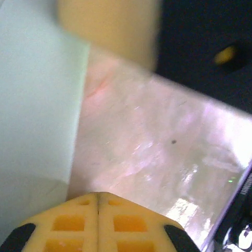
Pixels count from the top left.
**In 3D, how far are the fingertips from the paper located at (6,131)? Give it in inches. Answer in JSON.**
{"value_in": 2.0}

